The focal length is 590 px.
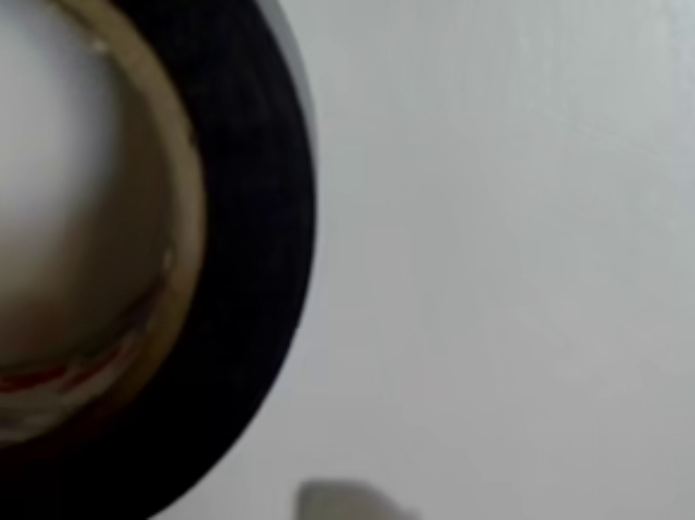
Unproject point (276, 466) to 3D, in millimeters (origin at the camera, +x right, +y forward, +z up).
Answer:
(-16, 140, -51)

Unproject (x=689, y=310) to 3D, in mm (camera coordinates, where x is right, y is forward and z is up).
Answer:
(77, 162, -14)

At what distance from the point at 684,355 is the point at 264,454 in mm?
103

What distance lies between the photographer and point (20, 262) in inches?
4.71

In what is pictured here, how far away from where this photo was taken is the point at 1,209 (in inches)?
4.65

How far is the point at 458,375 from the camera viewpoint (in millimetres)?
149

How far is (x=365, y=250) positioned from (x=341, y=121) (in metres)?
0.028

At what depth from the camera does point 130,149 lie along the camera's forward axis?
12.5 centimetres

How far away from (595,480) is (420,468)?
45mm

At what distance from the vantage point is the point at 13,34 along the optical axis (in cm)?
11.6

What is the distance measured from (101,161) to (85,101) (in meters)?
0.012

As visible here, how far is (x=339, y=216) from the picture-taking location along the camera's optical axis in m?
0.137

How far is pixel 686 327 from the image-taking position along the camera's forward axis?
163 mm

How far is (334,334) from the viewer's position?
0.140m
